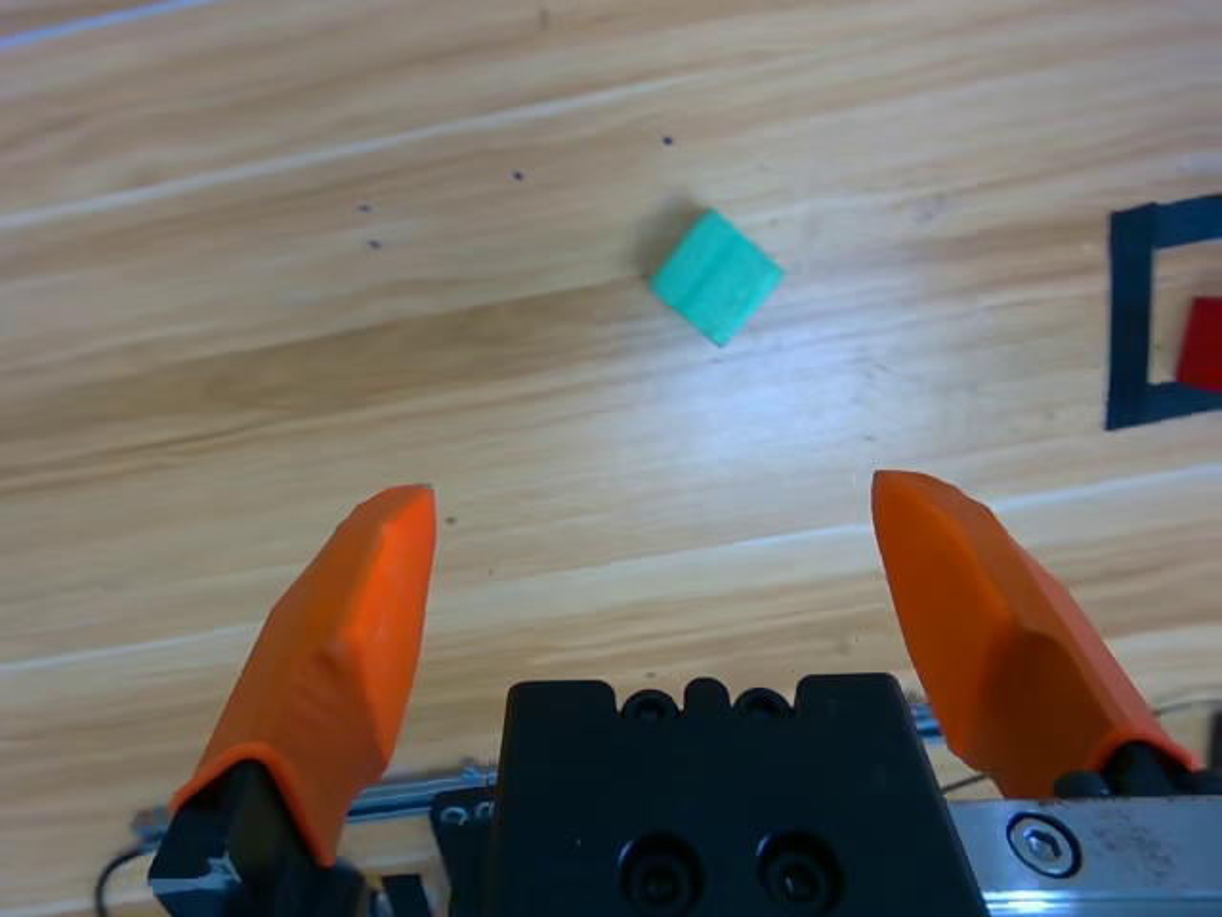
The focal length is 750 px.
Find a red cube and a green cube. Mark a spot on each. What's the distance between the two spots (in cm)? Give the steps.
Red cube: at (1203, 344), depth ≈ 34.0 cm
Green cube: at (715, 276), depth ≈ 30.2 cm
Offset in the image plane ≈ 23.1 cm
Depth offset = 34.0 - 30.2 = 3.8 cm
Straight-line distance = √(offset in the image plane² + depth offset²) = √(23.1² + 3.8²) = 23.4 cm
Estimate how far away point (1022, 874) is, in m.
0.064
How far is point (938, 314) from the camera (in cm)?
34.5
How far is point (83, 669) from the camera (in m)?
0.411
